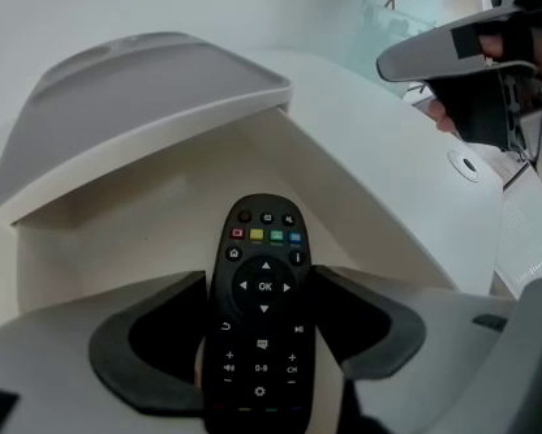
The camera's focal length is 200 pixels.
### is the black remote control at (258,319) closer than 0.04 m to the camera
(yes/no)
no

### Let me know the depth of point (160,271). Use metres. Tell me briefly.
Estimated at 0.104 m.

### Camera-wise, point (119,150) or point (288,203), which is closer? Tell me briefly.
Point (119,150), by the look of it.

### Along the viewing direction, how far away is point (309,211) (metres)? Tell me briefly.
Close to 0.147 m.

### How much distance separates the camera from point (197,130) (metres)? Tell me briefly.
About 0.091 m from the camera.

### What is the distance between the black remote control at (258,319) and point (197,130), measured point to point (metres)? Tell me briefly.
Around 0.105 m, point to point.

